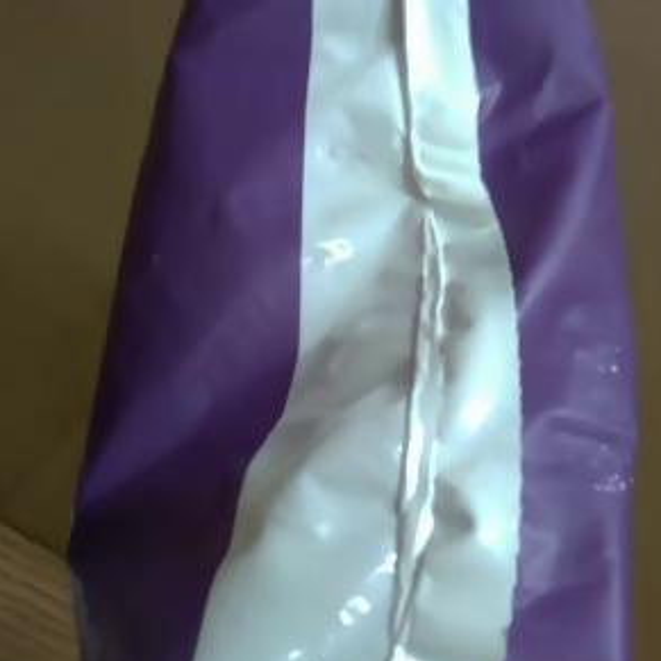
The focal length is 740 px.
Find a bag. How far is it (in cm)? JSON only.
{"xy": [357, 487], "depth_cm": 6.0}
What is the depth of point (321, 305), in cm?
6.8
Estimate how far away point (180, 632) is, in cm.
5.9
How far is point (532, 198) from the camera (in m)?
0.07
